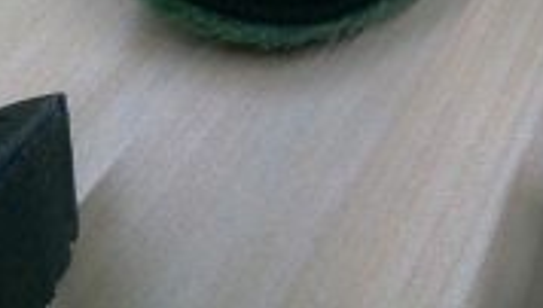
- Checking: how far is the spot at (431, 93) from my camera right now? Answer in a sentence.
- In this image, the depth of the spot at (431, 93) is roughly 11.4 centimetres.
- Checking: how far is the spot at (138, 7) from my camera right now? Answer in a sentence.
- In this image, the depth of the spot at (138, 7) is roughly 12.1 centimetres.
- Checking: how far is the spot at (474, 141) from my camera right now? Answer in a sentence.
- In this image, the depth of the spot at (474, 141) is roughly 11.1 centimetres.
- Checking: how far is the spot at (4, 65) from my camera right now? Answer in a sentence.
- In this image, the depth of the spot at (4, 65) is roughly 11.7 centimetres.
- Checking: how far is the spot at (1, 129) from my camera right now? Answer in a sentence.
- In this image, the depth of the spot at (1, 129) is roughly 7.7 centimetres.
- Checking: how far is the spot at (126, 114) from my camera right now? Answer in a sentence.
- In this image, the depth of the spot at (126, 114) is roughly 11.3 centimetres.
